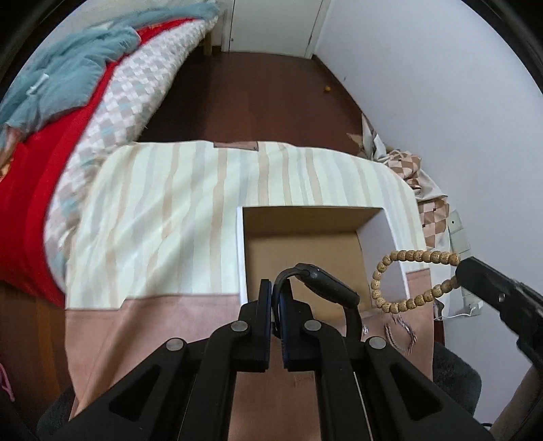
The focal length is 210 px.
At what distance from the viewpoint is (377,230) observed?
24.4cm

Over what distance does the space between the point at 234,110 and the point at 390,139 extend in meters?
0.900

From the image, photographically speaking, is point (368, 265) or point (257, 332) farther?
point (368, 265)

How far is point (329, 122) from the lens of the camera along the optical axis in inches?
45.10

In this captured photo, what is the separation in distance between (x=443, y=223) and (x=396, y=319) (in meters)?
0.587

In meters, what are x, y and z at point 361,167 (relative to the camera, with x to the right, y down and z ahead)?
(0.163, -0.114, 0.347)

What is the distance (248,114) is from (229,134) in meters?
0.208

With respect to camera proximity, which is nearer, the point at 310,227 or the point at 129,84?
the point at 310,227

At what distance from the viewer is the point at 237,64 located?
131.9 centimetres

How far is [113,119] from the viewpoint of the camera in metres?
0.294

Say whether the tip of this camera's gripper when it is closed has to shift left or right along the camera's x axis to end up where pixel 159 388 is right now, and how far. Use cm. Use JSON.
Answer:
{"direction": "left", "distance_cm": 3.5}

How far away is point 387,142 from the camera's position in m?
0.988

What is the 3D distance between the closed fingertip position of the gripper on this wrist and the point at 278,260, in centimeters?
12.5

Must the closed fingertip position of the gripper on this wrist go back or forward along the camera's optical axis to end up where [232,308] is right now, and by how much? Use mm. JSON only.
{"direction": "forward", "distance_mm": 92}

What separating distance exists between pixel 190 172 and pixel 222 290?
0.568 feet

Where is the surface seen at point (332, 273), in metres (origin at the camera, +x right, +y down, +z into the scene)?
(0.077, 0.057, 0.260)

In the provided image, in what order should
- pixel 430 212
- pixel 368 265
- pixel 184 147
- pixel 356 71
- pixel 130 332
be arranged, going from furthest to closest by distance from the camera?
pixel 356 71
pixel 430 212
pixel 184 147
pixel 368 265
pixel 130 332

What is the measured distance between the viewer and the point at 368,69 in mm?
966

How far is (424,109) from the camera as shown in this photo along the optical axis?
66.5 centimetres

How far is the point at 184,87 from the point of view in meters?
1.078

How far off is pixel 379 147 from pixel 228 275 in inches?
33.52

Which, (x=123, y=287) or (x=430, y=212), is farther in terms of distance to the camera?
(x=430, y=212)

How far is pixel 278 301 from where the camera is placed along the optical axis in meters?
0.105

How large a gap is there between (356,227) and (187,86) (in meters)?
1.449

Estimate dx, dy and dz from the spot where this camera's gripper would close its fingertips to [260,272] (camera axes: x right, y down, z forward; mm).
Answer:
(-15, 16, 114)

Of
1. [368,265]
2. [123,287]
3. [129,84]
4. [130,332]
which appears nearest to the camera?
[130,332]

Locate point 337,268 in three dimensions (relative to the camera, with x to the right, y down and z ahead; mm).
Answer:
(86, 52, 264)
